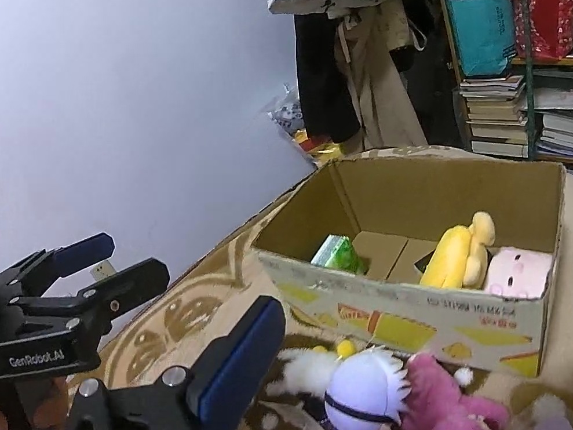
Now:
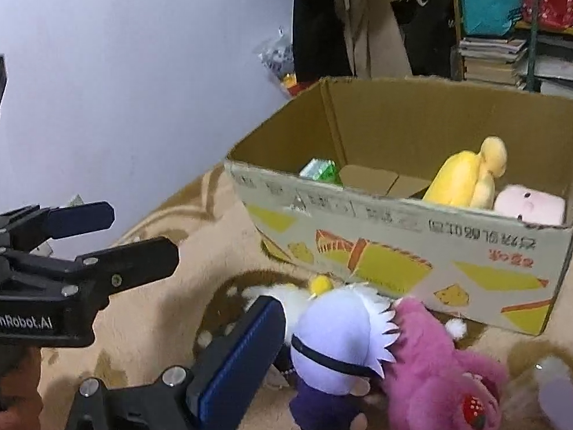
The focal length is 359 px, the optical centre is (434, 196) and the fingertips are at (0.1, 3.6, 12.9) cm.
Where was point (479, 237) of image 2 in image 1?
[469, 309]
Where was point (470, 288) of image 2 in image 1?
[471, 345]
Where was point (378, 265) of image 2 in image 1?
[391, 329]
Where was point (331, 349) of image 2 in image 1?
[357, 403]
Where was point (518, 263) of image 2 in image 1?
[504, 326]
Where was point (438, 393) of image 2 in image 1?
out of view
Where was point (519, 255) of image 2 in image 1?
[504, 320]
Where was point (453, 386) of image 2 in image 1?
[458, 427]
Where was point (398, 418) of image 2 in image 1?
out of view
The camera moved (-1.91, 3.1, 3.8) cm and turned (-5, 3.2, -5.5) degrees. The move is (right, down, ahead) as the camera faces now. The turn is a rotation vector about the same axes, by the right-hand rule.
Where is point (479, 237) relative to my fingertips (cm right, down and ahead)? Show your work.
In image 1: (469, 309)
Lens distortion: small
Corrected for the turn = (469, 309) rotated by (5, -3.2, 5.5) degrees = (439, 277)
Shift in x = 439 - 479 = -40 px
Pixels from centre = 439 - 434 = 5 px
Depth = (focal length * move right - pixels from centre * move ahead) / shift = (359 * (-1.91) - 5 * 3.8) / (-40) = (-685.69 - 19) / (-40) = -704.69 / (-40) = 17.6 cm
Right of the camera = (x - centre x) * depth / focal length = (479 - 434) * 17.6 / 359 = 2.2 cm
Down from the camera = (y - centre y) * depth / focal length = (237 - 196) * 17.6 / 359 = 2.0 cm
Offset = (right, down, depth) - fingertips = (2.2, 2.0, 17.6) - (0.1, 3.6, 12.9) = (2.1, -1.6, 4.7) cm
Is that point where the fingertips would close? no
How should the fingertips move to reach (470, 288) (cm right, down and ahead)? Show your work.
In image 1: (471, 345)
Lens distortion: small
Corrected for the turn = (471, 345) rotated by (5, -3.2, 5.5) degrees = (438, 311)
Shift in x = 438 - 470 = -32 px
Pixels from centre = 438 - 434 = 4 px
Depth = (focal length * move right - pixels from centre * move ahead) / shift = (359 * (-1.91) - 4 * 3.8) / (-32) = (-685.69 - 15.2) / (-32) = -700.89 / (-32) = 21.9 cm
Right of the camera ~ 2.3 cm
Down from the camera ~ 5.8 cm
Offset = (right, down, depth) - fingertips = (2.3, 5.8, 21.9) - (0.1, 3.6, 12.9) = (2.2, 2.2, 9.0) cm
Is that point where the fingertips would close? no
